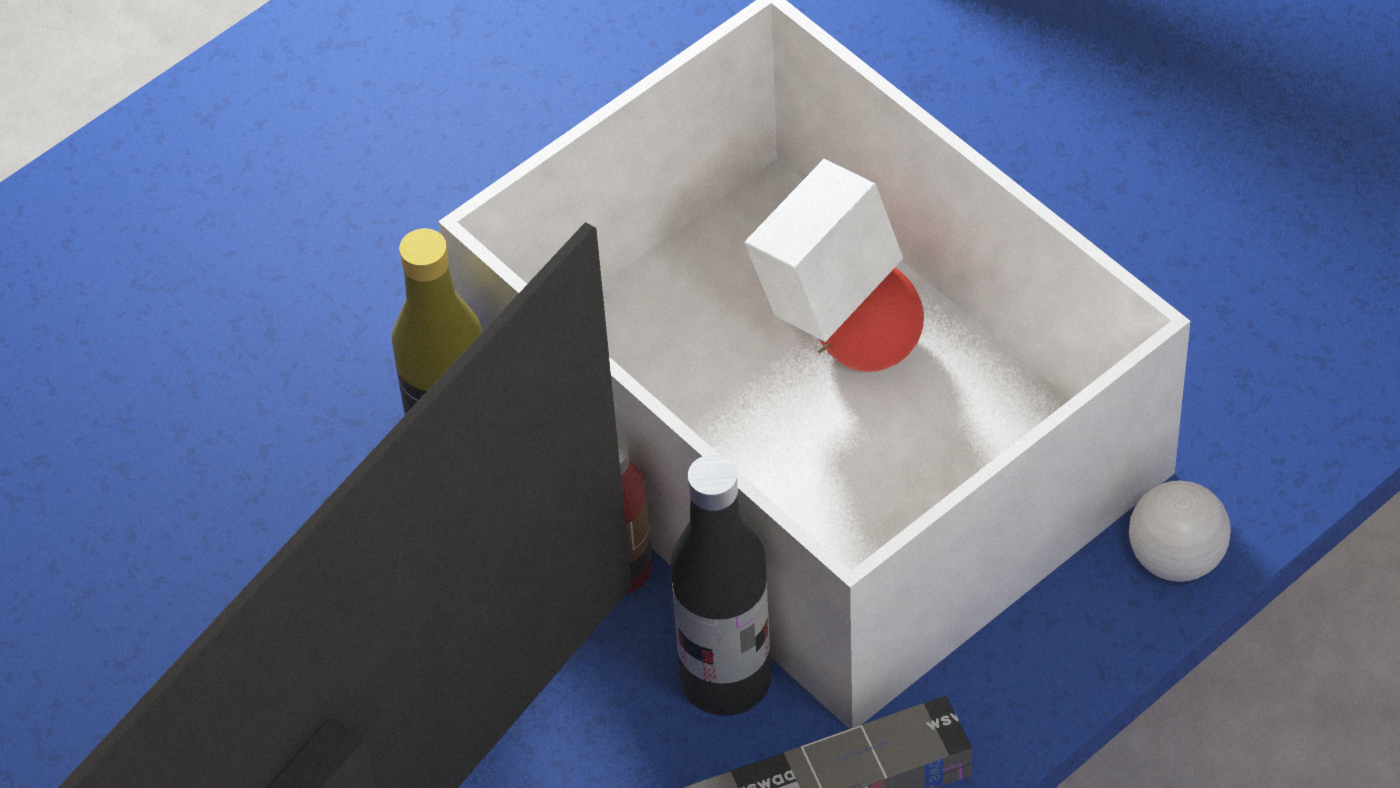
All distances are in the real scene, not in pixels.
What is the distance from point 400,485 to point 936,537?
419mm

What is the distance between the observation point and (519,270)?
8.568ft

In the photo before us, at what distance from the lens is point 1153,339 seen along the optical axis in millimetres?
2440

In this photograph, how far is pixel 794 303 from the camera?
8.371ft

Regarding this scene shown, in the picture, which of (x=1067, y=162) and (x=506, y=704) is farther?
(x=1067, y=162)

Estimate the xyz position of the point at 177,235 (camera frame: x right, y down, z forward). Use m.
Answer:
(-0.378, -0.115, 2.744)

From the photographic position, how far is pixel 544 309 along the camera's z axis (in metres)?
2.153

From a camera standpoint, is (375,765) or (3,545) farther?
(3,545)

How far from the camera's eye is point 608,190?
262.8cm

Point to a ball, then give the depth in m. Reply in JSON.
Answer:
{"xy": [1179, 531], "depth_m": 2.482}

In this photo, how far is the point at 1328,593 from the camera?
3.262 meters

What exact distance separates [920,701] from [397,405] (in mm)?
435

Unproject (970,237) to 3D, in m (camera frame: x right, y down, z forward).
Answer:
(0.185, -0.107, 2.598)

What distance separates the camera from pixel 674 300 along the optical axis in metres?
2.686

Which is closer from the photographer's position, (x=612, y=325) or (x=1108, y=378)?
(x=1108, y=378)

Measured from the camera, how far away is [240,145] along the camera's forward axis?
2792 millimetres

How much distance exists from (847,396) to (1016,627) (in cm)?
21.9

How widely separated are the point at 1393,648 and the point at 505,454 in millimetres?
1257
